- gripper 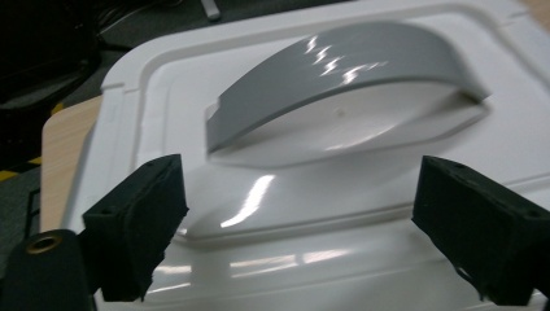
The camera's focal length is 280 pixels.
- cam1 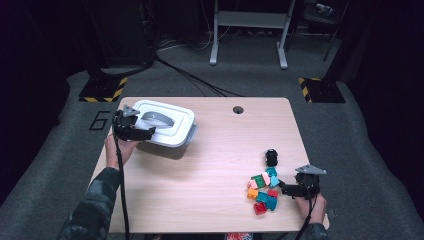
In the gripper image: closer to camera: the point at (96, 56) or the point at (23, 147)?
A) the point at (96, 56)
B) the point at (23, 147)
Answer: B)
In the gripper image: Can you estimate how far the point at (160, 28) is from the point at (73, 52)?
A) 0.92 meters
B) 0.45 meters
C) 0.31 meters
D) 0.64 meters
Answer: B)
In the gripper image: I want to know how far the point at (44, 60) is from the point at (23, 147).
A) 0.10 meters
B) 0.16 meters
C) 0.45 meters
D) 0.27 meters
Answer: C)
